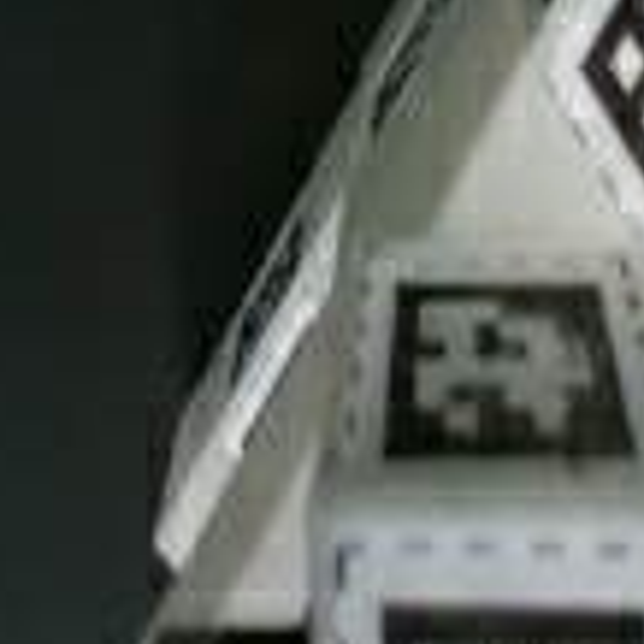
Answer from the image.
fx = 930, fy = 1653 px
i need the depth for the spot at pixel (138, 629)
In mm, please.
about 234 mm
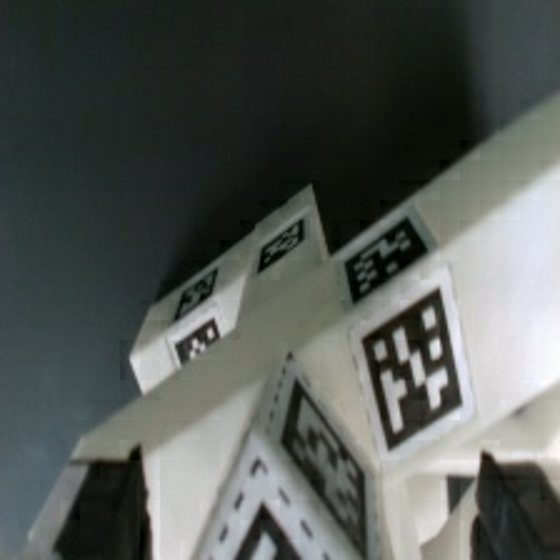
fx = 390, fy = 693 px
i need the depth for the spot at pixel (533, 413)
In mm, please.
about 113 mm
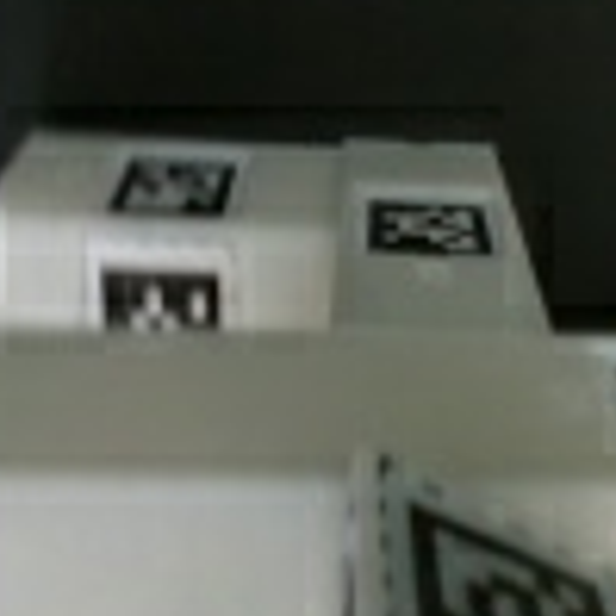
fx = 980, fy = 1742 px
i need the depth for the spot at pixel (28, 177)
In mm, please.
about 186 mm
